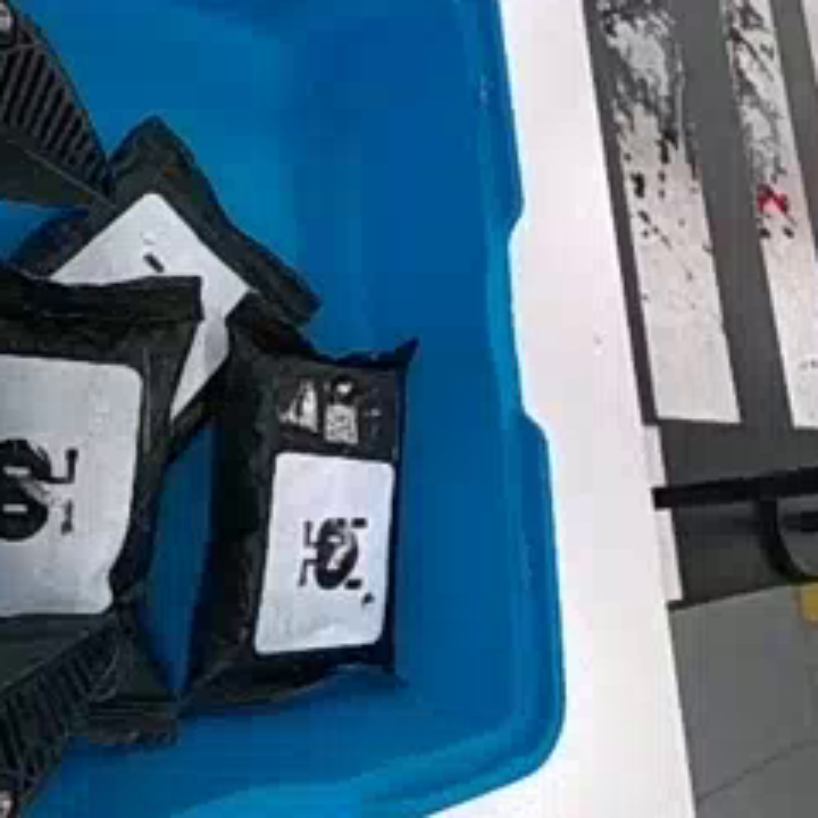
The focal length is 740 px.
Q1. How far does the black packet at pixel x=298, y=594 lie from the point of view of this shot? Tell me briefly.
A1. 251 mm.

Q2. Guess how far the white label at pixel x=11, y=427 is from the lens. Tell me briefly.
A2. The depth is 186 mm.

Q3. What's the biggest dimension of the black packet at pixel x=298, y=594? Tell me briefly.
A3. 123 mm, roughly.

